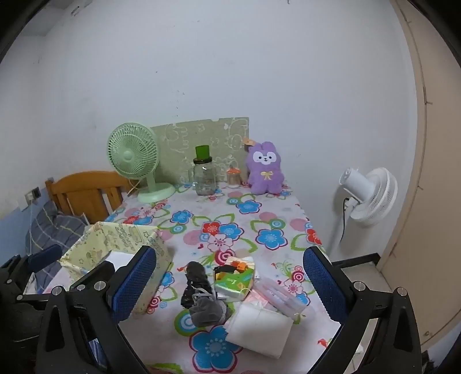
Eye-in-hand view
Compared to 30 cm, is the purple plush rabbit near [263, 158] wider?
Nope.
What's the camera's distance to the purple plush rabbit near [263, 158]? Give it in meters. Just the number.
0.684
